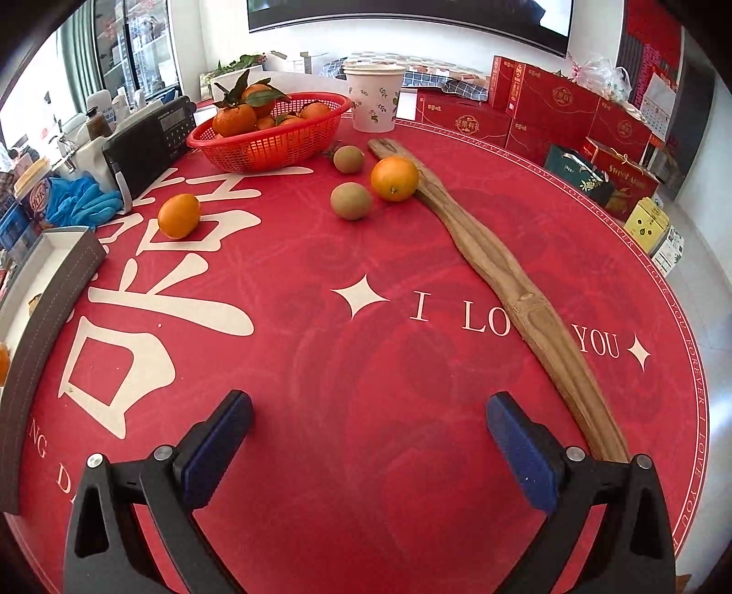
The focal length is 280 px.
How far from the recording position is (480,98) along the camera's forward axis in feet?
3.37

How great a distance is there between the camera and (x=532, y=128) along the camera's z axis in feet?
2.93

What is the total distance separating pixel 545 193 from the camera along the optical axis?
0.741ft

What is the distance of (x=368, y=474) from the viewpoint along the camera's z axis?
0.10 meters

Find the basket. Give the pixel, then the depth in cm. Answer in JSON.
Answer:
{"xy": [270, 142], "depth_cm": 19.2}

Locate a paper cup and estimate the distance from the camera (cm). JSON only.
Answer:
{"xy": [375, 98], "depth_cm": 24.8}

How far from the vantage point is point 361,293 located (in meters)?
0.15

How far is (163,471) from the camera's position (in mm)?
53

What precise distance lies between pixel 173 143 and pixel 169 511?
41.2 centimetres

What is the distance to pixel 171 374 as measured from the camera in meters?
0.12

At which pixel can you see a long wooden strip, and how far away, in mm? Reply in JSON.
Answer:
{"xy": [517, 293], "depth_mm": 139}

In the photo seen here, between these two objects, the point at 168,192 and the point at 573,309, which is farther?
the point at 168,192

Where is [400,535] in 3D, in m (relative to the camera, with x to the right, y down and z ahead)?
(0.012, 0.086, 0.083)

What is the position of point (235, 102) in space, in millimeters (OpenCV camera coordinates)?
(-136, -215, 205)

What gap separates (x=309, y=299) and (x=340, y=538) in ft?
0.38

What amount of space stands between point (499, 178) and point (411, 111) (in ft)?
4.20

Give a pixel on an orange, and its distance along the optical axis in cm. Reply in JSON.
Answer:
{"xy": [180, 216], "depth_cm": 16.1}

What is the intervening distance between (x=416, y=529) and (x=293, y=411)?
0.07m

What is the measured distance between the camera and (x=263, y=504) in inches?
3.48

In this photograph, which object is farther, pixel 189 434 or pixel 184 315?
pixel 184 315

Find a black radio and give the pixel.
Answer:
(151, 142)

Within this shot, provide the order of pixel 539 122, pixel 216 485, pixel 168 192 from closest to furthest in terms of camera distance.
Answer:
pixel 216 485
pixel 168 192
pixel 539 122
